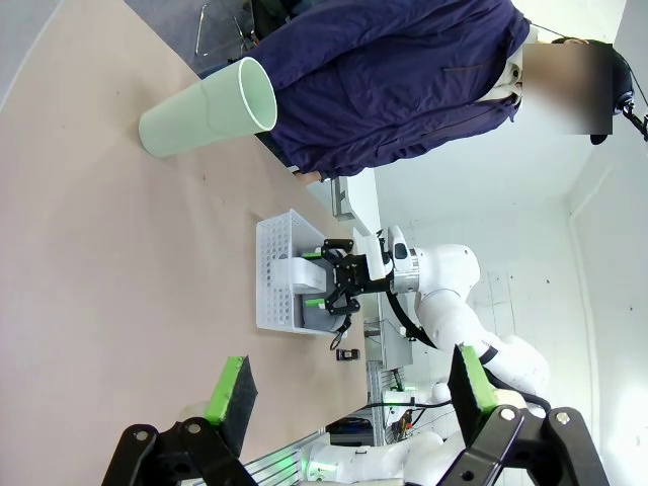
I need to know which is nearer the camera, pixel [321, 122] or pixel [568, 230].
pixel [321, 122]
what is distance between pixel [584, 228] and pixel [85, 110]
3767 millimeters
Say whether pixel [223, 49] is located less than 5000 millimeters from the camera that shot this.
yes
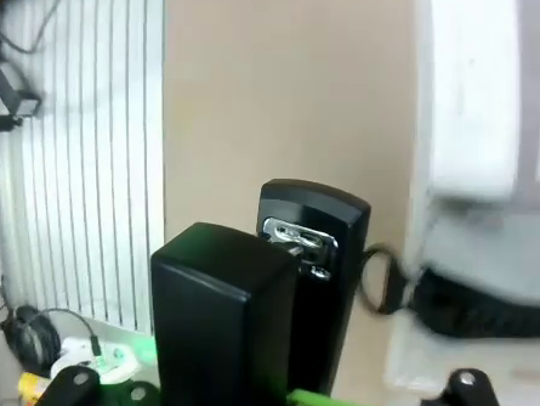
I need to know which is nearer the camera, pixel [219, 218] or pixel [511, 230].
pixel [511, 230]
what is distance between pixel [422, 172] and pixel [511, 230]
73 millimeters
Say whether pixel [345, 230] is located less than 71 millimeters from the camera that shot this.
no
